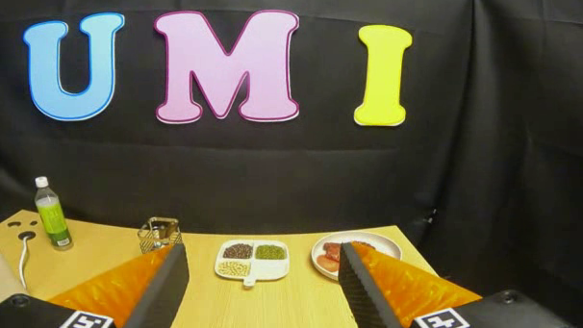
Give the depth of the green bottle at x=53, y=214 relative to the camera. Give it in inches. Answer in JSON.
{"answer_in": 22.9}

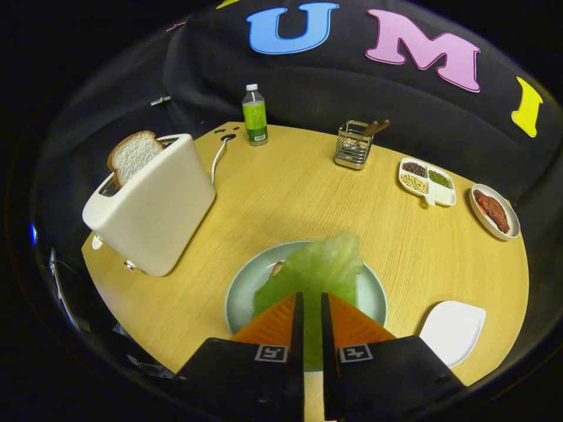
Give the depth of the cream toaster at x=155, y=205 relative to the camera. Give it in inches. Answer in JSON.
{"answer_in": 8.8}

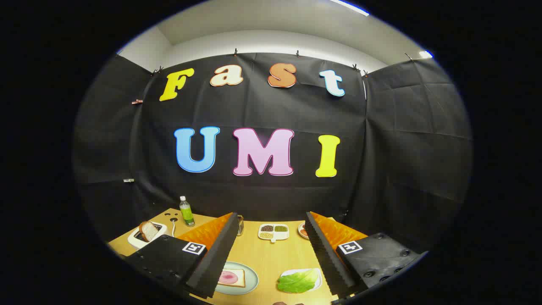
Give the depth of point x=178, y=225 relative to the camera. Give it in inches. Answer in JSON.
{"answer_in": 22.5}

